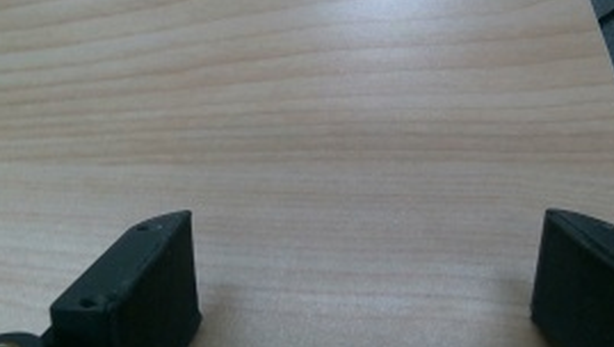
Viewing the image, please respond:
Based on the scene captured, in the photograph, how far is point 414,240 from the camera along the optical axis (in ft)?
0.371

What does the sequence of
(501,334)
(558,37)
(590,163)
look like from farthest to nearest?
(558,37) → (590,163) → (501,334)

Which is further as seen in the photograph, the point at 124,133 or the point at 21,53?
the point at 21,53

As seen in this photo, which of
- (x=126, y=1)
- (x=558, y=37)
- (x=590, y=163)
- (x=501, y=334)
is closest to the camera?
(x=501, y=334)

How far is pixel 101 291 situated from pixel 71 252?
5.8 centimetres

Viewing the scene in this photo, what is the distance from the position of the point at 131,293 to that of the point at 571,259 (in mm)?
68

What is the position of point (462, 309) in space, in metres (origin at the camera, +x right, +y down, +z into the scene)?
(0.033, 0.029, 0.103)

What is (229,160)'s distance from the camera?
0.129 m

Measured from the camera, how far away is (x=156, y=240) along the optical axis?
3.14 inches

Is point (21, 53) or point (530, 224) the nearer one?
point (530, 224)

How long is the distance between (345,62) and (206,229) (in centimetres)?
6.4

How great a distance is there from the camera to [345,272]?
0.360 ft

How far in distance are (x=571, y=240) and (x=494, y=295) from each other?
31 mm

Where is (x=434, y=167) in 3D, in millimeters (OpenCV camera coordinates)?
(32, -1, 124)

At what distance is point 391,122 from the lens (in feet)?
0.436

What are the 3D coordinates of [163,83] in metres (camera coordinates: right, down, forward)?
(-0.041, -0.026, 0.146)

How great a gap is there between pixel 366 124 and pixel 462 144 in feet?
0.084

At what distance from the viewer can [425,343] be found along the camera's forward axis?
0.327 feet

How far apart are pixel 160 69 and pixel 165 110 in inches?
0.64

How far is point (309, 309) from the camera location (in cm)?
10.5

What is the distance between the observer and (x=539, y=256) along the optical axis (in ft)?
0.283

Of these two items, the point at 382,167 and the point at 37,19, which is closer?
the point at 382,167

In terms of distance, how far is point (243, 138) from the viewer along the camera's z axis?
133mm
